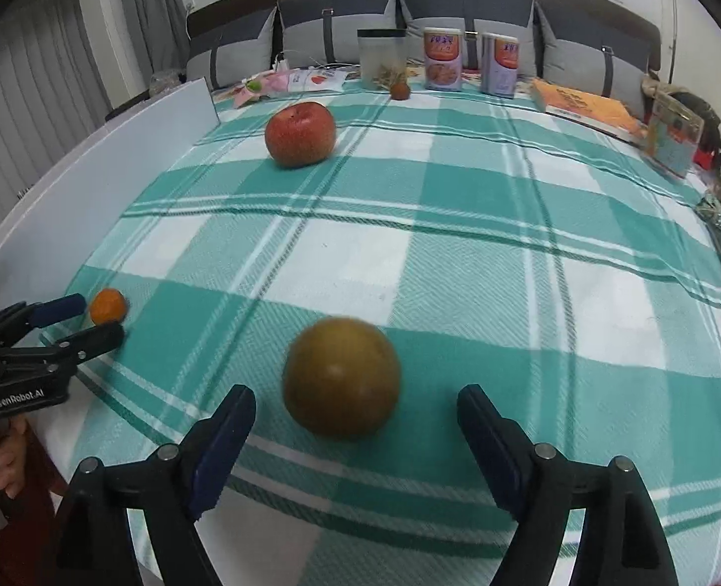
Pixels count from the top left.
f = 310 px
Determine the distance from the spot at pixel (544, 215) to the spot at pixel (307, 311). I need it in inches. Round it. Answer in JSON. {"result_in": 7}
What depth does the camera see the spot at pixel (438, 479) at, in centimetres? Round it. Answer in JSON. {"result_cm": 10}
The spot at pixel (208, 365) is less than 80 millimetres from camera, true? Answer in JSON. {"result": false}
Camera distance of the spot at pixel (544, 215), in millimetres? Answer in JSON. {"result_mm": 199}
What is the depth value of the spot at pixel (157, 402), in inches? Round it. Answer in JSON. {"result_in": 5}
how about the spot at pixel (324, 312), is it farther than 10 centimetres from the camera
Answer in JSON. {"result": true}
